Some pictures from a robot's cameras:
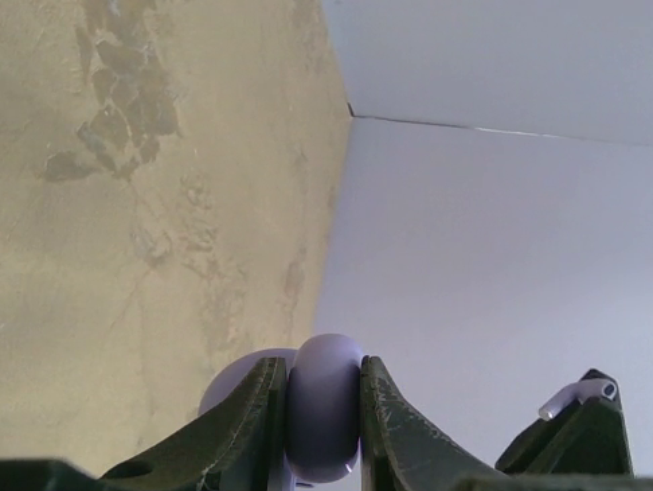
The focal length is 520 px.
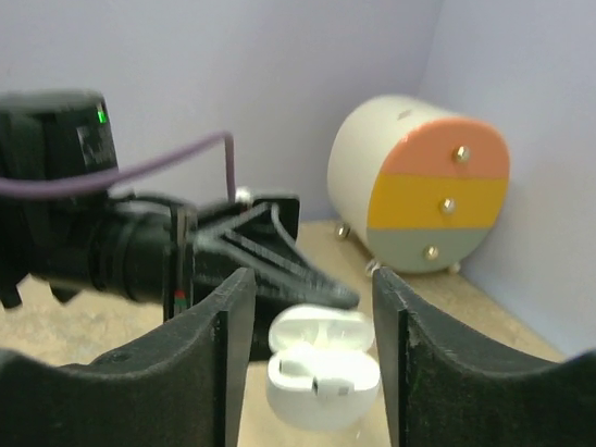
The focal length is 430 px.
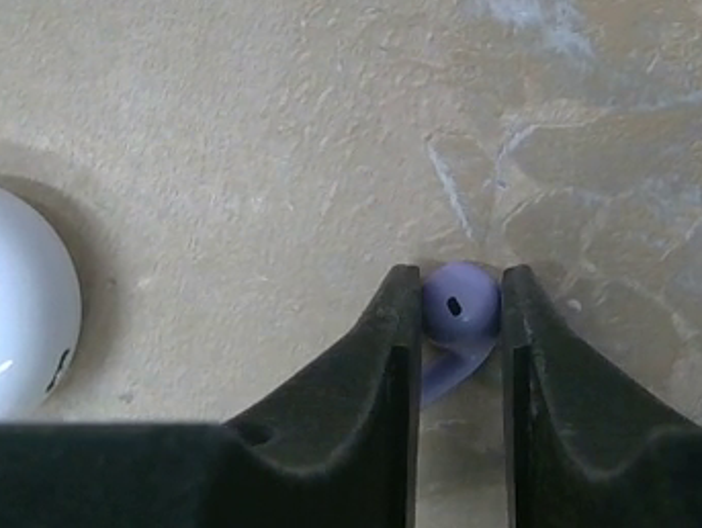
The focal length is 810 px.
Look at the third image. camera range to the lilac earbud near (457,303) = 14.8 cm.
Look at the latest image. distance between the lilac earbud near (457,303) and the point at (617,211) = 3.5 cm.
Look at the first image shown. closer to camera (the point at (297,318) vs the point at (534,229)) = The point at (297,318).
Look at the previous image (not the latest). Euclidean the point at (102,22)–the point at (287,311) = 55.0 cm.
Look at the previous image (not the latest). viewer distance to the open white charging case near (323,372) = 17.4 cm.
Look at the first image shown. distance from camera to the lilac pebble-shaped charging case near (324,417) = 13.0 cm.
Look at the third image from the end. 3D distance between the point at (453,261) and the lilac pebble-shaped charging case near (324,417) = 70.7 cm.
